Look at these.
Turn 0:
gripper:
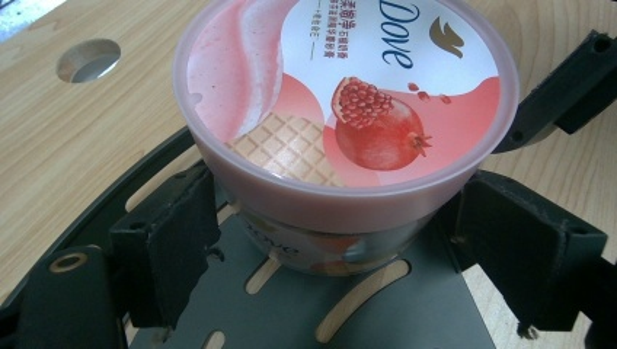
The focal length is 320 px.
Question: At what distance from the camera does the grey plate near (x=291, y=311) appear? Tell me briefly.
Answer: About 5.9 inches from the camera.

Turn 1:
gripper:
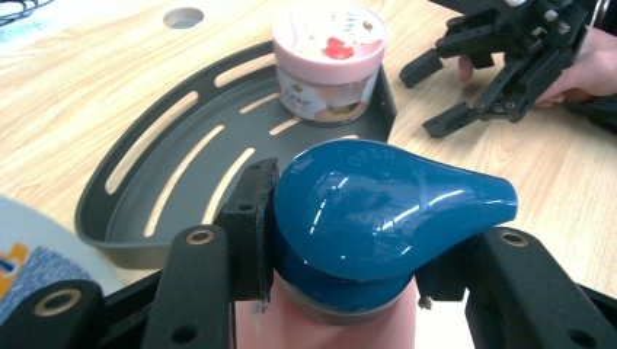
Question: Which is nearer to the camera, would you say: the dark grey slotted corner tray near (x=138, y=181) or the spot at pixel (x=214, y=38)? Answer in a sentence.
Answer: It looks like the dark grey slotted corner tray near (x=138, y=181) is nearer.

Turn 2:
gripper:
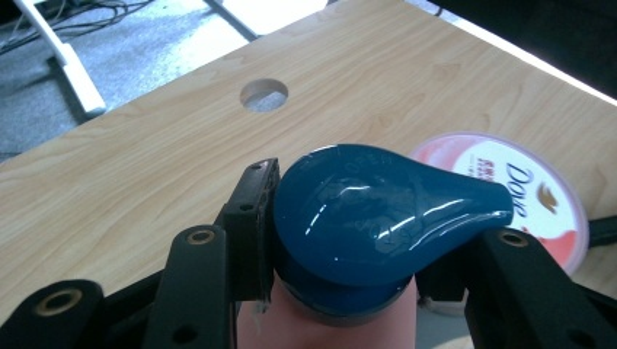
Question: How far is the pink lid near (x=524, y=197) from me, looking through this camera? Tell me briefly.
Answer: I'd say 6.6 inches.

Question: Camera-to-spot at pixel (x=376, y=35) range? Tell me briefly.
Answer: It's about 14.8 inches away.

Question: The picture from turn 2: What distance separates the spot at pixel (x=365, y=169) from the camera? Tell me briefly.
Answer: The camera is 3.1 inches from the spot at pixel (x=365, y=169).

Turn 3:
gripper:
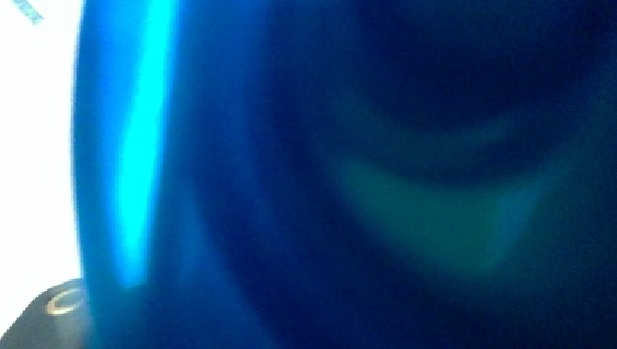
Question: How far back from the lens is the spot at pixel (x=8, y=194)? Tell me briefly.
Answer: Maybe 8.1 inches.

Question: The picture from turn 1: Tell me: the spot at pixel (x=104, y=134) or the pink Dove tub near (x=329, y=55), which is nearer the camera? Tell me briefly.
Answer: The pink Dove tub near (x=329, y=55) is nearer.

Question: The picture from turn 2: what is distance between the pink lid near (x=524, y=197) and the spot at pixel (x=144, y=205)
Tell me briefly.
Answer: Approximately 10.3 inches.

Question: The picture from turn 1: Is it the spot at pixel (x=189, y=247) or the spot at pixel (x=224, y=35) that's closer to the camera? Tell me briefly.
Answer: The spot at pixel (x=189, y=247), by the look of it.

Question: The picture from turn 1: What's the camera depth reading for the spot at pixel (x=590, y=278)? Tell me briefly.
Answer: Approximately 8.8 inches.

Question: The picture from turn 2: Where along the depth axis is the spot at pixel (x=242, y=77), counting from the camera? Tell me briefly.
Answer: Roughly 13.3 inches.

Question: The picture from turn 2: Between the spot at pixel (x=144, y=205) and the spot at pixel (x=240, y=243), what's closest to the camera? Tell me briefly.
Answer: Closer: the spot at pixel (x=240, y=243)

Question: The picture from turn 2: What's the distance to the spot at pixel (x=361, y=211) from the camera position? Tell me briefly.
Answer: Maybe 2.9 inches.

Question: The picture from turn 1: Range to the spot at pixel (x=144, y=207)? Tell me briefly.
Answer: The camera is 9.5 inches from the spot at pixel (x=144, y=207).

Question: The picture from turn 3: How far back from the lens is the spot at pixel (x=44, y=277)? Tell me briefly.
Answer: It's about 7.5 inches away.

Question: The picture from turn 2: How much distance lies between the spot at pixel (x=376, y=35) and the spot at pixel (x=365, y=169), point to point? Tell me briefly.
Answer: roughly 13.6 inches

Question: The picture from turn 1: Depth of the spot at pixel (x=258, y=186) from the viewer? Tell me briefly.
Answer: Approximately 3.4 inches.

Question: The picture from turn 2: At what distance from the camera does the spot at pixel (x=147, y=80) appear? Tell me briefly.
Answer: 48.6 inches or so.

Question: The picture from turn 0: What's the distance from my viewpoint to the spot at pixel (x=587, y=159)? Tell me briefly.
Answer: Somewhere near 7.1 inches.

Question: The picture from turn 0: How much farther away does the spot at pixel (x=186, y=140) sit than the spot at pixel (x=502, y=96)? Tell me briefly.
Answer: Something like 3.3 inches.

